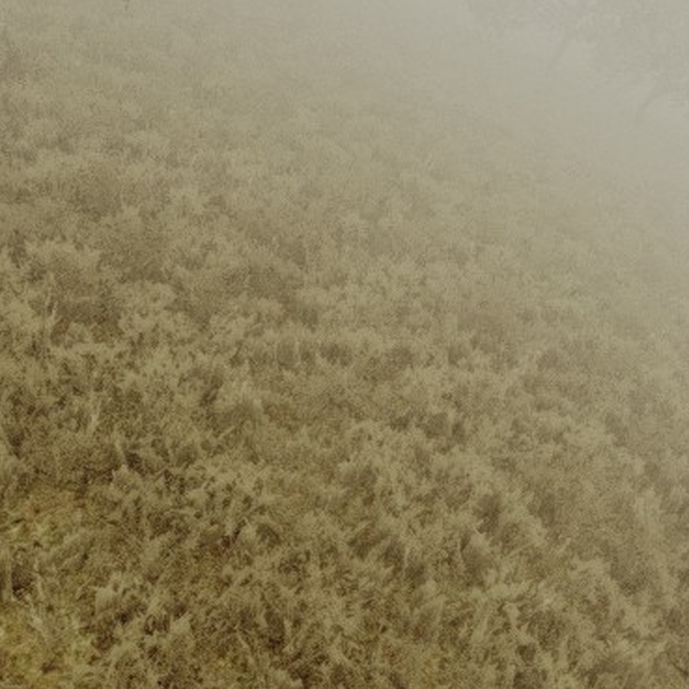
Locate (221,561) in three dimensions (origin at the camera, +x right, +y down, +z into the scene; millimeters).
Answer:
(-808, 1481, 4421)

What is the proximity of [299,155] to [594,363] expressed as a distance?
18.6ft

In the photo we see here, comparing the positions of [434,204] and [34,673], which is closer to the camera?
[34,673]

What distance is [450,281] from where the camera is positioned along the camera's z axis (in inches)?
308

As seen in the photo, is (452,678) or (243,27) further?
(243,27)

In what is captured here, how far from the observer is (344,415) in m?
5.72

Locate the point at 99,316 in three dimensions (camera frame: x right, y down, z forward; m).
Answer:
(-2.22, -0.28, 6.03)

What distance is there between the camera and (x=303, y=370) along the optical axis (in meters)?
6.18

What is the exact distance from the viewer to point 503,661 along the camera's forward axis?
4070 millimetres

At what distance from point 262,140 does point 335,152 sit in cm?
118

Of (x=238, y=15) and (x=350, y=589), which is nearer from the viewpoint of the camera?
(x=350, y=589)

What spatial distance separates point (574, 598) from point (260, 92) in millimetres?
9994

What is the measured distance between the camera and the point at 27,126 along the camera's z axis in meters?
8.06

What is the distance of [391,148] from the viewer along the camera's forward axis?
10.8m

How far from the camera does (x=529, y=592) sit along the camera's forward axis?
439 cm

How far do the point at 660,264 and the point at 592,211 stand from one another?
5.87 ft

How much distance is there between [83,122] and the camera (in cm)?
820

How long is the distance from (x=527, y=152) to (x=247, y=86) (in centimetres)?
667

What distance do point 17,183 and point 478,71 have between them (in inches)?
713

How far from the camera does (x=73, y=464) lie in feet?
15.2

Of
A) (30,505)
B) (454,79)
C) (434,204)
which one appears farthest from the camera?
(454,79)

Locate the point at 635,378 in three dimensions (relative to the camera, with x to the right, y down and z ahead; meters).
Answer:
(3.58, 0.41, 6.89)

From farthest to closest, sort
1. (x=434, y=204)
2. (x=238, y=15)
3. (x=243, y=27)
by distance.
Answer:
(x=238, y=15), (x=243, y=27), (x=434, y=204)
